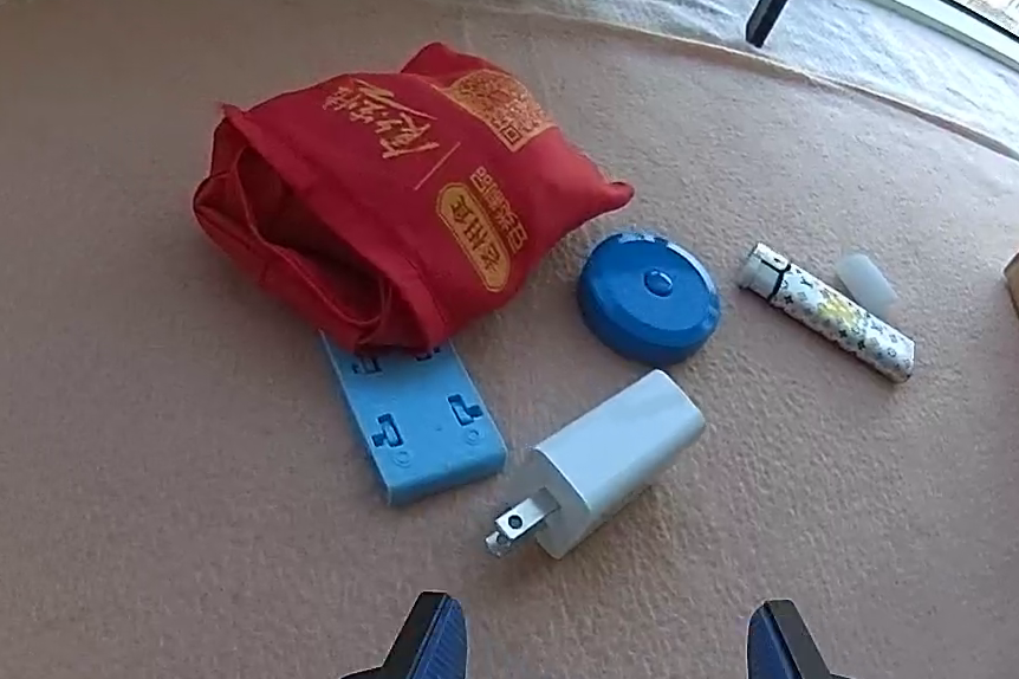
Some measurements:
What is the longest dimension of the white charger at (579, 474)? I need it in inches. Best guess, 2.7 in.
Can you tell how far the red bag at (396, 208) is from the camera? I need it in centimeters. It's 18.9 cm away.
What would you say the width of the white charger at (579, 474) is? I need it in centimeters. About 2.4 cm, judging by the image.
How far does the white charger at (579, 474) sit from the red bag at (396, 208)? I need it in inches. Best guess: 3.5 in.
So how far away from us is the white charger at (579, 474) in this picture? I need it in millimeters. Roughly 175 mm from the viewpoint.
